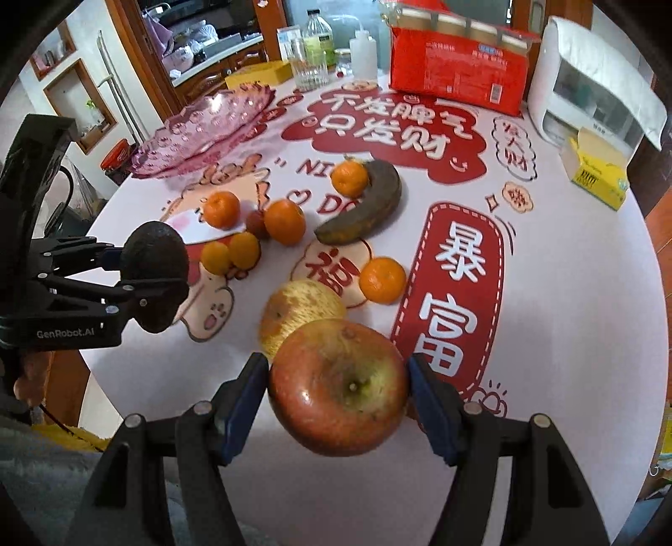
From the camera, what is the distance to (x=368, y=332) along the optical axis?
0.350 feet

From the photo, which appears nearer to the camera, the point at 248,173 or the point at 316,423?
the point at 316,423

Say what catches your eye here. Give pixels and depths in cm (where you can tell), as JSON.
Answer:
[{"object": "red package", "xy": [458, 72]}, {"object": "pear", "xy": [300, 313], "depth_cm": 16.3}, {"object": "red apple", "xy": [338, 387], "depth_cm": 9.1}]

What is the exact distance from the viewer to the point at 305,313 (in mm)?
163

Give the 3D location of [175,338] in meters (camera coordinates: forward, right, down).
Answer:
(0.231, -0.171, 0.052)

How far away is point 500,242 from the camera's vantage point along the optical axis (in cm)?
23.9

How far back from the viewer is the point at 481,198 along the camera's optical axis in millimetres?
267

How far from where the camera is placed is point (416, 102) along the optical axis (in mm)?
381

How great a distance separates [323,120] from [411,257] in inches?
11.77

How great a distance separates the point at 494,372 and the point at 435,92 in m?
0.505

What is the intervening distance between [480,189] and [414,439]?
0.961ft

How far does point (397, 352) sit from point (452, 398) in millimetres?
35

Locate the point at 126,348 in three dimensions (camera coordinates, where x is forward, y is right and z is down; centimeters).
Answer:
(23.2, -26.0, 7.3)

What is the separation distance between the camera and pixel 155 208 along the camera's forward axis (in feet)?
1.080

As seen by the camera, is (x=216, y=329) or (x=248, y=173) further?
(x=248, y=173)

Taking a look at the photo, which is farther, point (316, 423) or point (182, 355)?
point (182, 355)

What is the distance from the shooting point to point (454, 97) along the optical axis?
0.368 metres

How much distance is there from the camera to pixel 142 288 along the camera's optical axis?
0.122m
